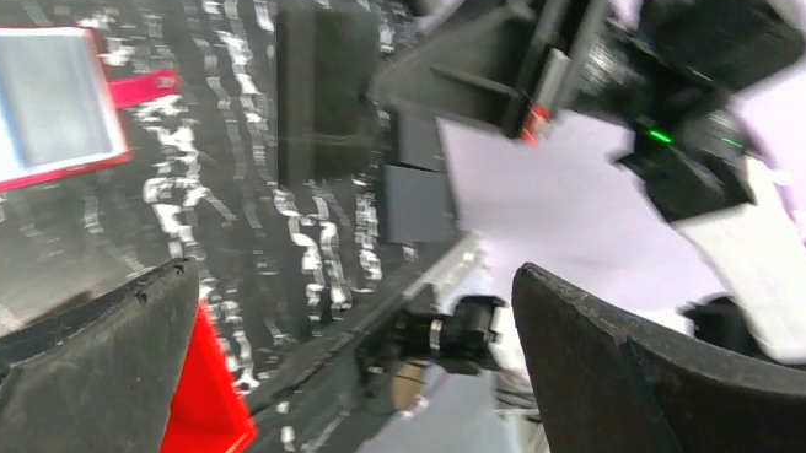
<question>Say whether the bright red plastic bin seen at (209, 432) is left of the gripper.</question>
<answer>yes</answer>
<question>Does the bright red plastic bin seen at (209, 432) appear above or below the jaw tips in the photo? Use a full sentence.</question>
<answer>The bright red plastic bin seen at (209, 432) appears below the jaw tips in the photo.</answer>
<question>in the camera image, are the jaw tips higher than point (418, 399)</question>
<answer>Yes.</answer>
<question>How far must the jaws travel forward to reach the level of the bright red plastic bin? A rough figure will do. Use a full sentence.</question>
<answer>Ignoring sideways offset, the bright red plastic bin is ahead of the fingertips along the gripper's pointing direction by 40 mm.</answer>
